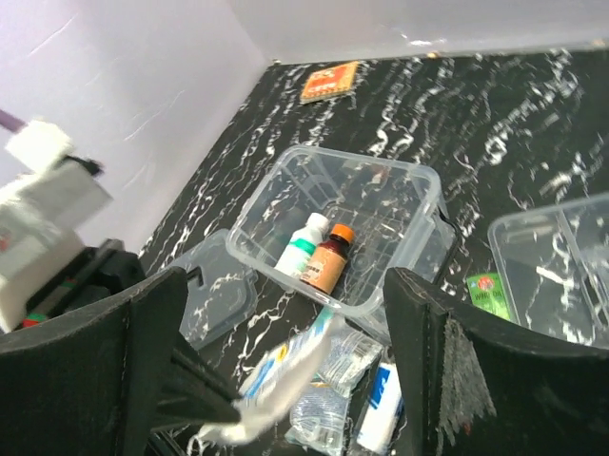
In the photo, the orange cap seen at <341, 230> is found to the right of the gripper.
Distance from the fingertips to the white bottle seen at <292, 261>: 13.3 inches.
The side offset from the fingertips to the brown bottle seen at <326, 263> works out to 1.5 inches right.
